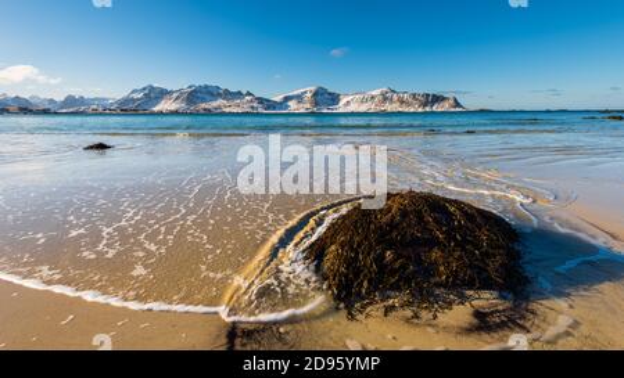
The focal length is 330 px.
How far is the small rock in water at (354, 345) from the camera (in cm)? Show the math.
Edge pixels: (345, 344), (362, 345)
Real size ≈ 15.9 cm
Size in the image = √((362 - 345)² + (345 - 344)²) = 17 px
Distance = focal length × real size / size in the image = 330 × 15.9 / 17 = 308.6 cm
